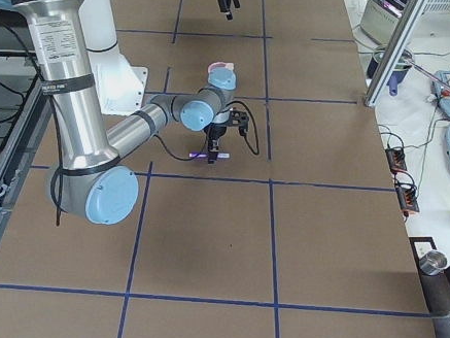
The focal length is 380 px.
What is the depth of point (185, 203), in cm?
118.8
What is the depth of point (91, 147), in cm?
69.9
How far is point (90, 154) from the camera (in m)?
0.702
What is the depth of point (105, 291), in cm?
102.8
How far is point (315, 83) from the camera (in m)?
1.519
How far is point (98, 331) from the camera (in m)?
0.971
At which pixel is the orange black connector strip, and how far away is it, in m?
(408, 195), 1.279 m
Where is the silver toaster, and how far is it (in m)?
(384, 7), 1.753 m
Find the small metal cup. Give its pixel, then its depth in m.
(433, 263), 1.087 m
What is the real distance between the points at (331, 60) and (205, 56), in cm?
53.4
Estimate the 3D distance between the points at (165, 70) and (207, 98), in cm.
64.0
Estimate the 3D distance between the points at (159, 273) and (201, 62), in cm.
94.0
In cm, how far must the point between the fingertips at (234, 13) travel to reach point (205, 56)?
20.3
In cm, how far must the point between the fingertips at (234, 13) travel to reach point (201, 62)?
22.7
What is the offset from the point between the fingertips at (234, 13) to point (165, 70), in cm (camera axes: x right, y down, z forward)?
-28.0, 21.6, 3.5
